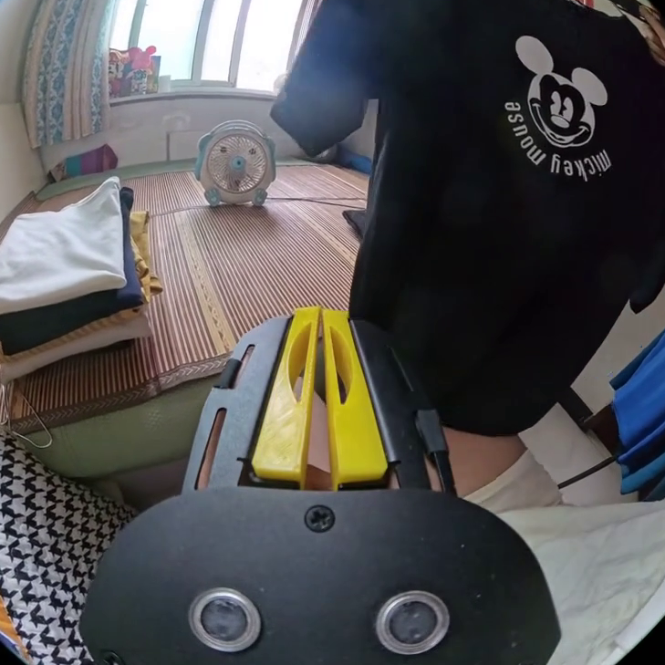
Depth of point [187, 352] from the viewer in metres?
0.490
Find the depth of point [326, 170]. I need it in metres.
1.829
What is the Euclidean distance between point [148, 125] and point [326, 170] in metres?
1.494
Farther one, point [203, 171] or point [148, 125]?
point [148, 125]
